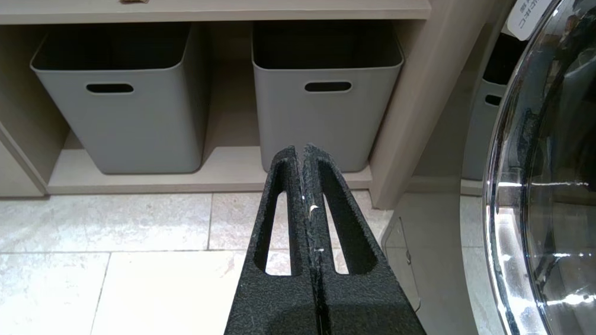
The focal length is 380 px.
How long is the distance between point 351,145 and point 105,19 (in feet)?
1.647

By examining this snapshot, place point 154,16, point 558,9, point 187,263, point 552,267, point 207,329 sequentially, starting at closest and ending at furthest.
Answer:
point 558,9
point 552,267
point 154,16
point 207,329
point 187,263

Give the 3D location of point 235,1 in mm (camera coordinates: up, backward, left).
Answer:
(240, -548, 92)

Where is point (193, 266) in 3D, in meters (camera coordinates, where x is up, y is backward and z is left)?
(-0.203, -0.762, 0.216)

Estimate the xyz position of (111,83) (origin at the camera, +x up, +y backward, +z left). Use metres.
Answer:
(0.142, -0.622, 0.318)

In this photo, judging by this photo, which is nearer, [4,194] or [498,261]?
[498,261]

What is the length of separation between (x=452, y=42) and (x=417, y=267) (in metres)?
0.339

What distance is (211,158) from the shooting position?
888 mm

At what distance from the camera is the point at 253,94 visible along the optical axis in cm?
101.0

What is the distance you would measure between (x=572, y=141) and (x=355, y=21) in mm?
581

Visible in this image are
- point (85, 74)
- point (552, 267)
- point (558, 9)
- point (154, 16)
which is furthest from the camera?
point (85, 74)

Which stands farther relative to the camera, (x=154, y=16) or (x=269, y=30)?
(x=269, y=30)

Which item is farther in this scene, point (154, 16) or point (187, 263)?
point (187, 263)

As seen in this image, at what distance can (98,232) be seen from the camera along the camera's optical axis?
78.7 cm

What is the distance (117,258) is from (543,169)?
0.738m

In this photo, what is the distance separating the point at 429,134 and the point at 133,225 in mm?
626

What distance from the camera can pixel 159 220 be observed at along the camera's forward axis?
819mm

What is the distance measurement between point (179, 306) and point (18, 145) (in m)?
0.443

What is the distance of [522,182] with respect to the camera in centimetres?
39.1

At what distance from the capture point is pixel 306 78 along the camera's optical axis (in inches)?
25.23

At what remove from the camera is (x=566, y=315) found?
361mm

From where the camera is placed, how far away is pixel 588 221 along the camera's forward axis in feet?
1.141

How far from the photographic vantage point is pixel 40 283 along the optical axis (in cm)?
70.8
